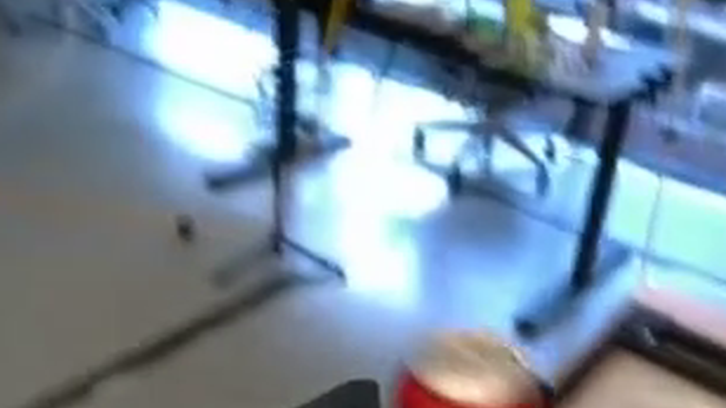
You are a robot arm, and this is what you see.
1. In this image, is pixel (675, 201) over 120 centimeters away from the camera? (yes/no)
yes
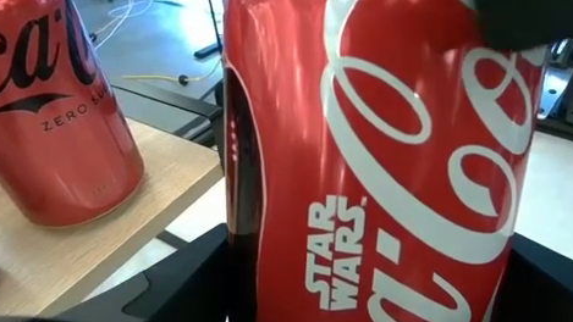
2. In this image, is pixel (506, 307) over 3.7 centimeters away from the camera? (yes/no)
yes
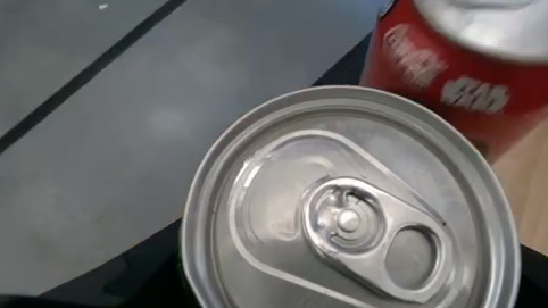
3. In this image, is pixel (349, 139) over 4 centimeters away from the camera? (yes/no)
yes
